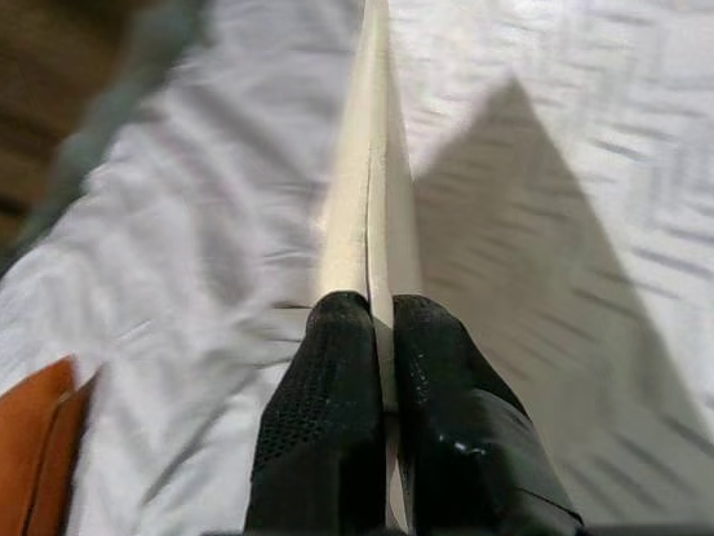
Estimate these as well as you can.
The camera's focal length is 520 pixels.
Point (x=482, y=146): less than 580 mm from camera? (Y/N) Y
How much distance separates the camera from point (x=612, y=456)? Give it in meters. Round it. That's 0.22 m.
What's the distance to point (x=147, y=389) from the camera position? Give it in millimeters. Maybe 590 mm.
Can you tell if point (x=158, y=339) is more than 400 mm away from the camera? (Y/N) Y
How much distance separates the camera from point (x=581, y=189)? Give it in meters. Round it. About 0.28 m from the camera.
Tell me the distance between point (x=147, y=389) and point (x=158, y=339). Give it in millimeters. Close to 61 mm.
